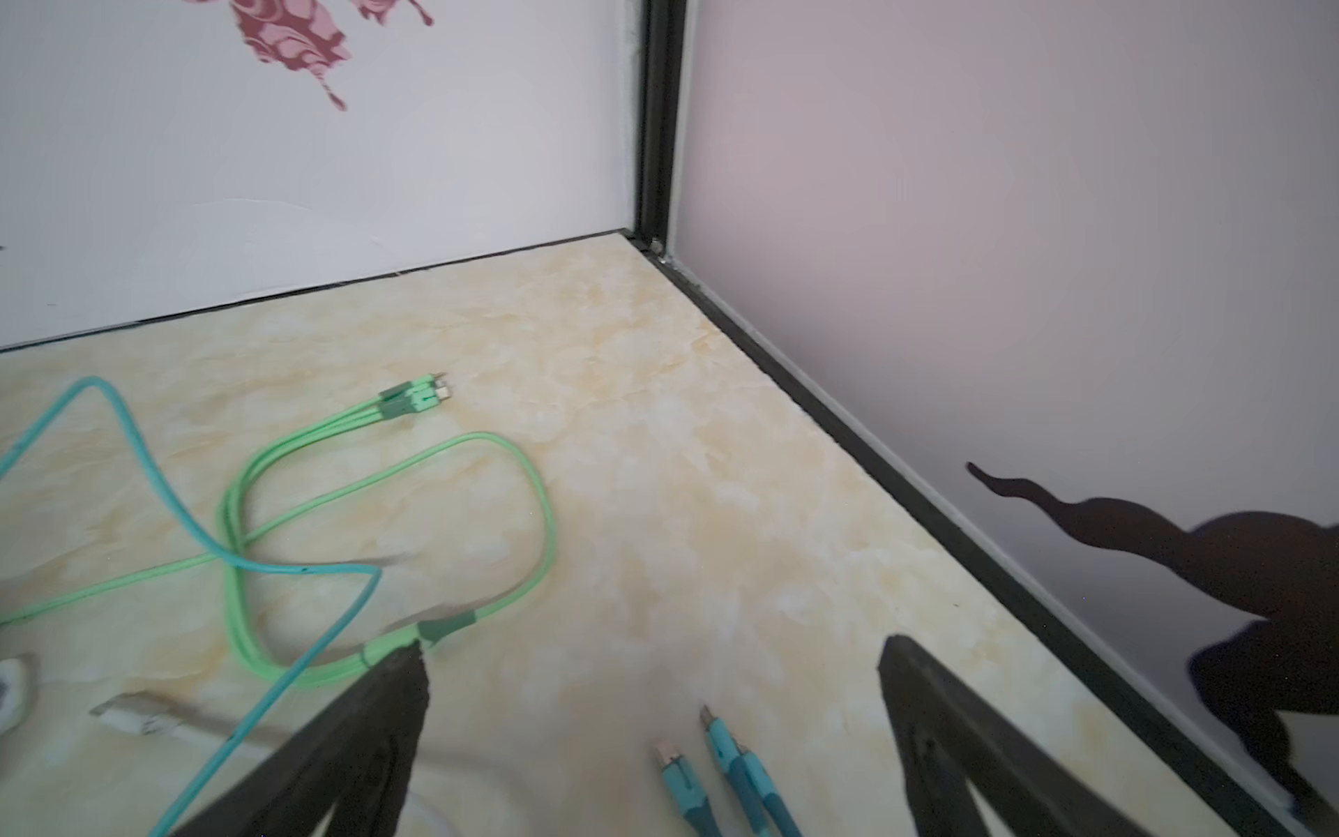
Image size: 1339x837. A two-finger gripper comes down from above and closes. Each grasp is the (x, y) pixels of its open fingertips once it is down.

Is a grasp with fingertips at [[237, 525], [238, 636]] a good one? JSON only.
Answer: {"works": true}

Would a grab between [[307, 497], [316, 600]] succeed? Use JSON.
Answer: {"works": false, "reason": "misses"}

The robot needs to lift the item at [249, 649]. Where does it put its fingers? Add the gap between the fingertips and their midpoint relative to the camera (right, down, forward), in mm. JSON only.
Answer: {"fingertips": [[227, 671], [241, 504]], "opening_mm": 80, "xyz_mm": [-179, 73, 203]}

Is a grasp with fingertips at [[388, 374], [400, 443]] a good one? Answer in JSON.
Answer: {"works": true}

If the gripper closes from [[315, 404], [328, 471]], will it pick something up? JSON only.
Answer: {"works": false, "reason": "misses"}

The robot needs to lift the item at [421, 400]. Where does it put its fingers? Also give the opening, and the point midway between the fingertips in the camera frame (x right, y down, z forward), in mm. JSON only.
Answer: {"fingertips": [[406, 375], [431, 424]], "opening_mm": 50, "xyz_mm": [-143, 1, 291]}

